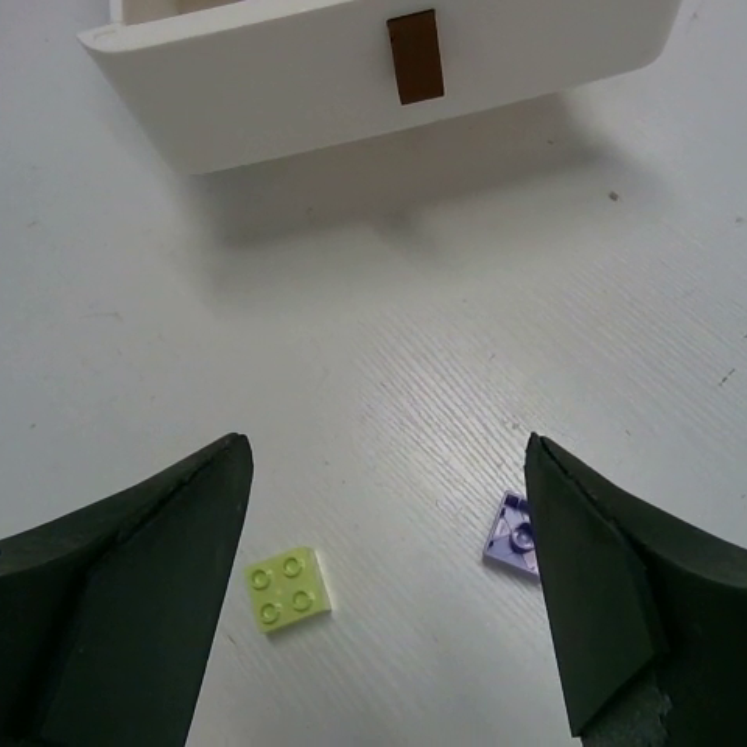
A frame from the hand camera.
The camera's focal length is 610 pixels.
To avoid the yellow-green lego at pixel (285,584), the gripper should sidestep right.
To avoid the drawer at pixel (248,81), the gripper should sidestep right.
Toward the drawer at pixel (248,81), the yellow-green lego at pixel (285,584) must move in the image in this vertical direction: up.
